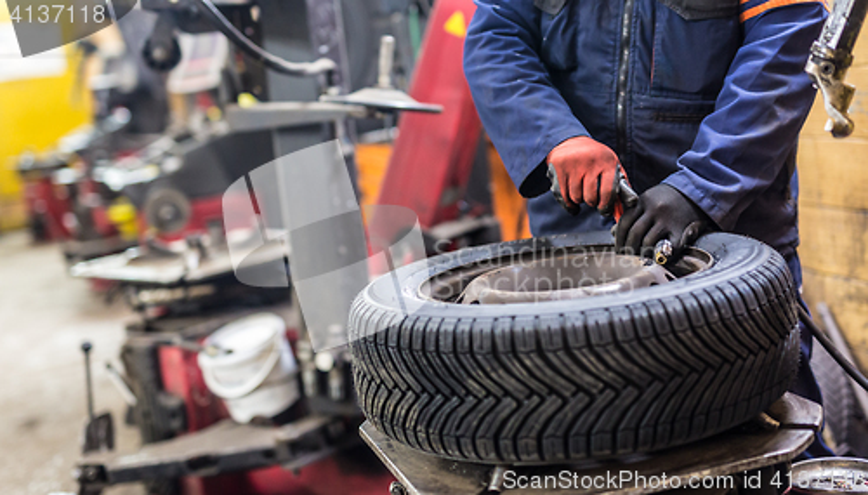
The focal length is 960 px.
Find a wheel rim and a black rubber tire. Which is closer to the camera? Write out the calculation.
Wheel rim: at (558, 277), depth ≈ 146.8 cm
Black rubber tire: at (575, 360), depth ≈ 113.6 cm
Depths: 113.6 < 146.8
Closer: black rubber tire
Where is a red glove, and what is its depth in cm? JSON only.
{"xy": [585, 174], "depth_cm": 144.2}
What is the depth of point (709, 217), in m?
1.427
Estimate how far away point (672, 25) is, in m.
1.526
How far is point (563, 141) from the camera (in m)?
1.477
